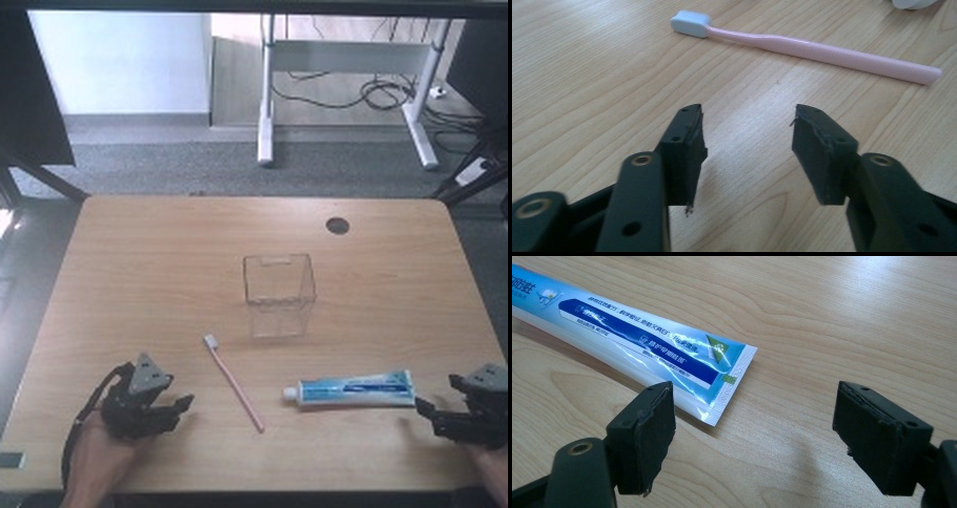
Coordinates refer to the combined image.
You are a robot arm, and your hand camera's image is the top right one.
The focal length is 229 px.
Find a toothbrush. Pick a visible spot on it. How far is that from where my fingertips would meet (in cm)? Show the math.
Where the fingertips would meet: pixel (754, 130), depth ≈ 11.2 cm
Toothbrush: pixel (806, 49), depth ≈ 16.0 cm
Ahead = object depth − fingertip depth = 16.0 − 11.2 = 4.8 cm
Right of the fingertips ≈ 4.1 cm
Down from the fingertips ≈ -5.6 cm
Straight-line distance = √(ahead² + right² + down²) = √(4.8² + 4.1² + (-5.6)²) = 8.4 cm
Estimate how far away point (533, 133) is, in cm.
13.9
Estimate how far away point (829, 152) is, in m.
0.075
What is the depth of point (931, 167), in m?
0.131
